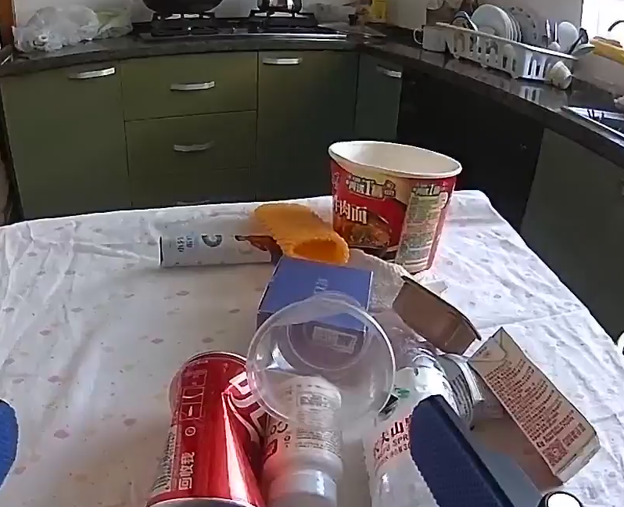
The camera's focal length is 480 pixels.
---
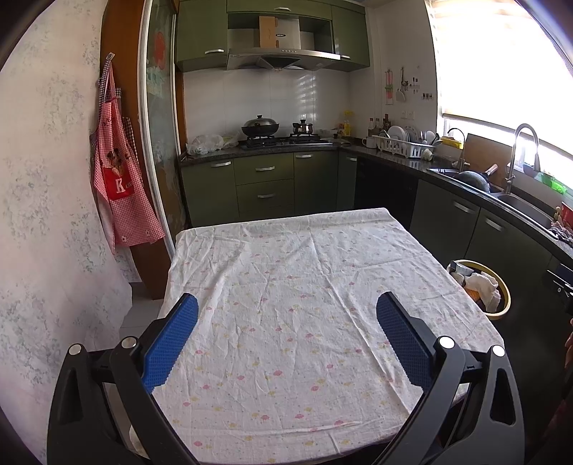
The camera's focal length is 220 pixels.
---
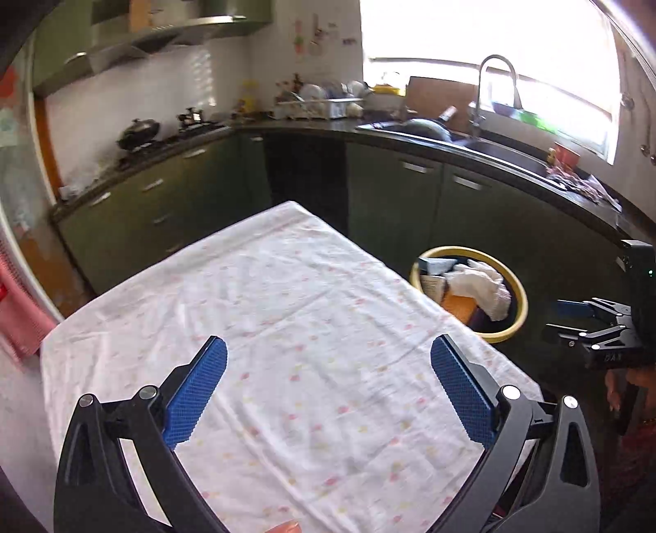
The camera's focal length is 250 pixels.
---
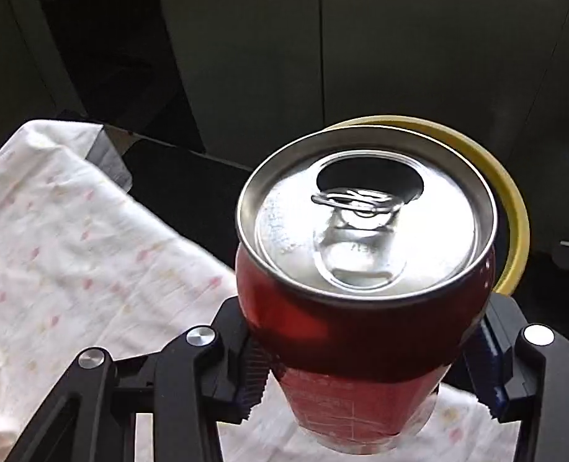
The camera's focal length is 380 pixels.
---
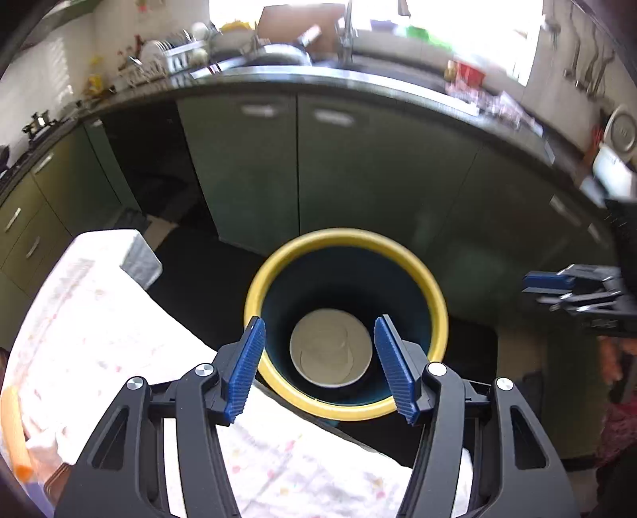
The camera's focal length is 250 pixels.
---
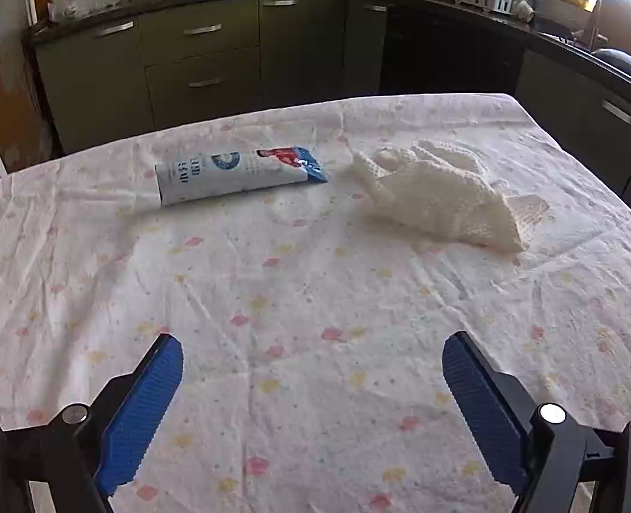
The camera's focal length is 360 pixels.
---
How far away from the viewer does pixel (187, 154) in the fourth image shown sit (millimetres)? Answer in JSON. {"value_mm": 1232}
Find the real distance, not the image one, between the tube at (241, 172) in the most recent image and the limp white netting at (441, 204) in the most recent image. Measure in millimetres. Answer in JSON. {"value_mm": 135}
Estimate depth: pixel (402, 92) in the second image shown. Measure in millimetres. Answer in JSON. {"value_mm": 1379}
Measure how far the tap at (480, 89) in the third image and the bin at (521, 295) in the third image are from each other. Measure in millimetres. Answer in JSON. {"value_mm": 916}
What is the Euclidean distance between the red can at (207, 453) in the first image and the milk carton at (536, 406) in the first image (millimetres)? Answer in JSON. {"value_mm": 212}
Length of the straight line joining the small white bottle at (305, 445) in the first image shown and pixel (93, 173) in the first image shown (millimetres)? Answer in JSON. {"value_mm": 1486}
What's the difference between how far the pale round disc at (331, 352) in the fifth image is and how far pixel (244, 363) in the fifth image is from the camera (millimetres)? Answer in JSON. {"value_mm": 272}
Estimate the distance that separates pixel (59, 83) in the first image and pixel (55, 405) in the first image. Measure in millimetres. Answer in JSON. {"value_mm": 1339}
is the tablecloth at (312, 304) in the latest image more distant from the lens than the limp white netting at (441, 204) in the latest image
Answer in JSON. {"value": false}
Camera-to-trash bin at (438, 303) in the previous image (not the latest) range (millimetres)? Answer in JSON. {"value_mm": 258}
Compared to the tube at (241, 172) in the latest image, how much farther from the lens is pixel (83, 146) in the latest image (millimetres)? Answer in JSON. {"value_mm": 923}
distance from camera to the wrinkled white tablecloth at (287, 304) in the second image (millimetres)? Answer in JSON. {"value_mm": 360}
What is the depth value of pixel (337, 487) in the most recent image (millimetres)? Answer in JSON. {"value_mm": 125}
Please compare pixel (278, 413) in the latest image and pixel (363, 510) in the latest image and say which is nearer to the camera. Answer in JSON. {"value": "pixel (363, 510) in the latest image"}
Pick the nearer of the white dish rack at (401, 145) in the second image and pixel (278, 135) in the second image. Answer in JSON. {"value": "white dish rack at (401, 145) in the second image"}
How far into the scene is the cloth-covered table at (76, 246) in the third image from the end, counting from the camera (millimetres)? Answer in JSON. {"value_mm": 269}
